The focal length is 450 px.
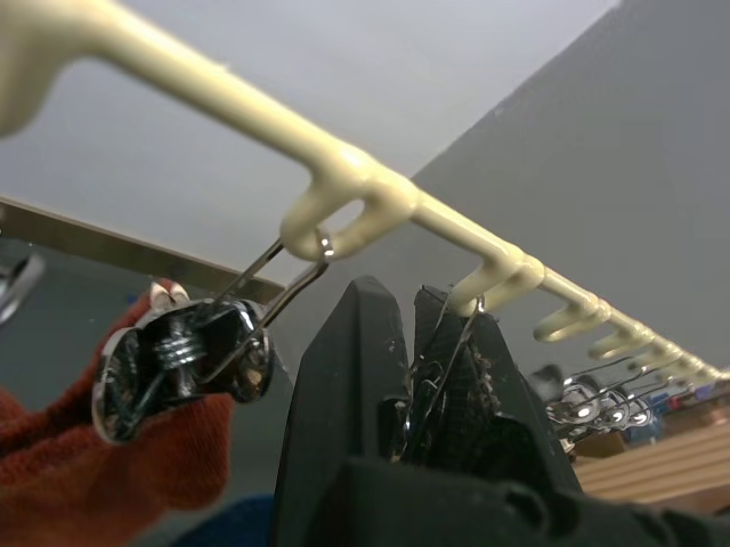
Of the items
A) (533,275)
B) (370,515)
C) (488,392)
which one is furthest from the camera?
(533,275)

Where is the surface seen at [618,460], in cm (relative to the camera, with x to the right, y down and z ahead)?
(24.8, 18.1, 42.3)

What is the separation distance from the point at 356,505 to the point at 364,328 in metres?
0.030

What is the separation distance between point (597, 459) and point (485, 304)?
17.70 inches

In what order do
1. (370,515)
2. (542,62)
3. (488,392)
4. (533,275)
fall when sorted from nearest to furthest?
(370,515), (488,392), (533,275), (542,62)

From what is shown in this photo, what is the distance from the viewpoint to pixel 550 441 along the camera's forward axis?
0.203 ft

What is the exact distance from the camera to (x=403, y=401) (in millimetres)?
64

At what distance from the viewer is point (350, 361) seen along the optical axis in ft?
0.220

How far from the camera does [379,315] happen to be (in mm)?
77

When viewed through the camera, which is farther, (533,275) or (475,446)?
(533,275)

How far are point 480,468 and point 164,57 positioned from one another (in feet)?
0.237

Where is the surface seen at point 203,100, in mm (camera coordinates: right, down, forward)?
(-23, -25, 66)

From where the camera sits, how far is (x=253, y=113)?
0.227ft

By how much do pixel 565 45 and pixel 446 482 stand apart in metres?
0.955

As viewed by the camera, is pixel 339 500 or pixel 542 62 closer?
pixel 339 500

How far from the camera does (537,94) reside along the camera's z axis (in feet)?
2.661

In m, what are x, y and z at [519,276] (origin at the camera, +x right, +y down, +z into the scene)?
(0.032, 0.001, 0.089)

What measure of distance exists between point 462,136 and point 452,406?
944mm

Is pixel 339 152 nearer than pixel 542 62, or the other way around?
pixel 339 152

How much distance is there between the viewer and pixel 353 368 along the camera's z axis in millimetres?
66

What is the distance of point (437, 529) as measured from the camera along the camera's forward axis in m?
0.046

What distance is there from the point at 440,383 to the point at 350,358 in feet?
0.058

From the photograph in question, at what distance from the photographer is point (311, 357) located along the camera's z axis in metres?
0.075
